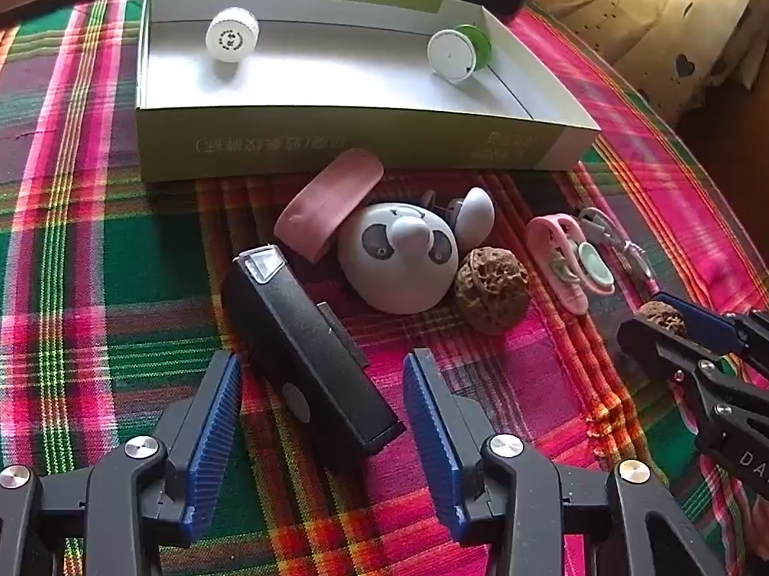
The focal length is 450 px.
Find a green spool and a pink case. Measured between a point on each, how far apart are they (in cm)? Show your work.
Green spool: pixel (457, 51), depth ≈ 25.0 cm
Pink case: pixel (328, 205), depth ≈ 15.0 cm
Gap across the image ≈ 13.7 cm
Depth gap = 25.0 - 15.0 = 10.0 cm
Total distance = √(gap across the image² + depth gap²) = √(13.7² + 10.0²) = 17.0 cm
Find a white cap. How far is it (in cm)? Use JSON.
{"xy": [233, 35], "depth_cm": 21.2}
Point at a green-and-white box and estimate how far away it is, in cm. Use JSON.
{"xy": [363, 139], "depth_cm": 17.8}
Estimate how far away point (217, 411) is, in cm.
9.0
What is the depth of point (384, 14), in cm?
27.9
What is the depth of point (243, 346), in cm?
13.7
